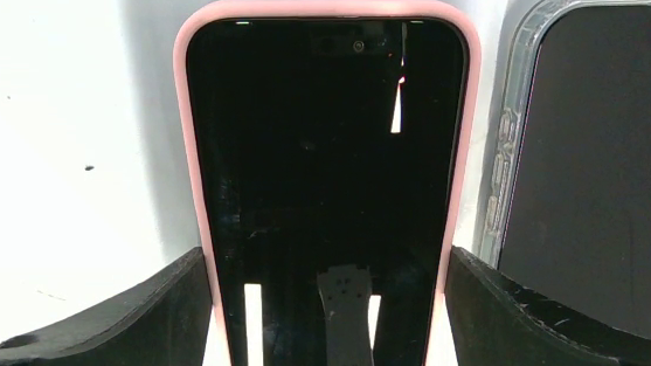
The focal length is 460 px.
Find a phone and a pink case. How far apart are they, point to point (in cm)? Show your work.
Phone: pixel (326, 111), depth ≈ 11.7 cm
Pink case: pixel (326, 7), depth ≈ 10.7 cm
Difference in the image plane ≈ 2.3 cm
Depth difference = 11.7 - 10.7 = 1.0 cm
Distance = √(difference in the image plane² + depth difference²) = √(2.3² + 1.0²) = 2.5 cm
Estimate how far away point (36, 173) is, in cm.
13.4
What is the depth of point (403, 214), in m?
0.132
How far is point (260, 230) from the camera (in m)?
0.132
